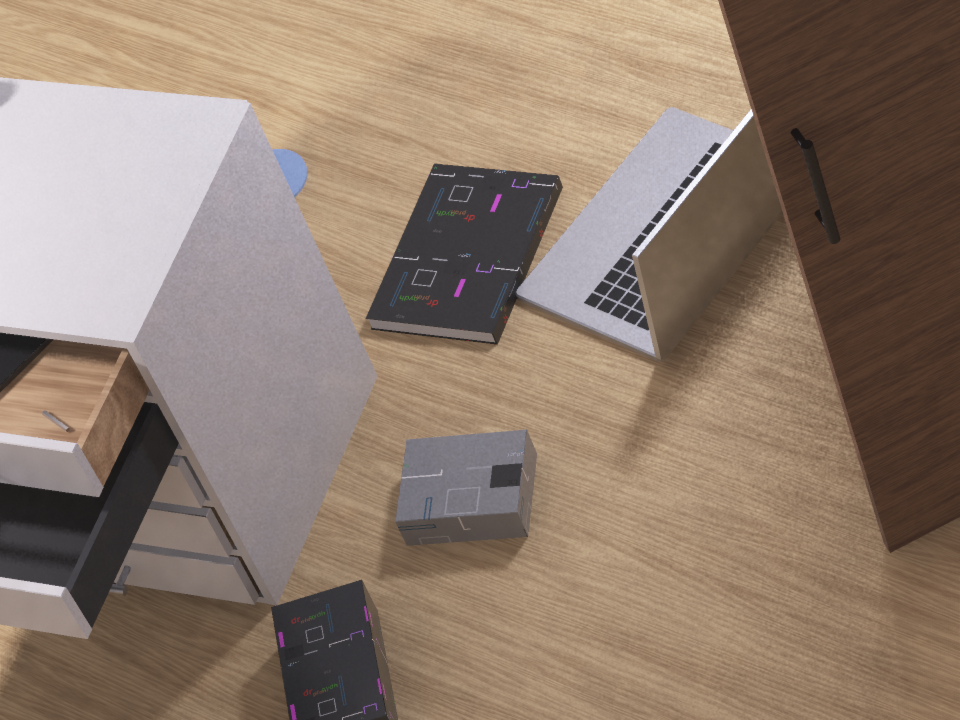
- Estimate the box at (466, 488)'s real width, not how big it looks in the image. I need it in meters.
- 0.15 metres
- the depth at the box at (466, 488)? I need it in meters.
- 3.80 metres
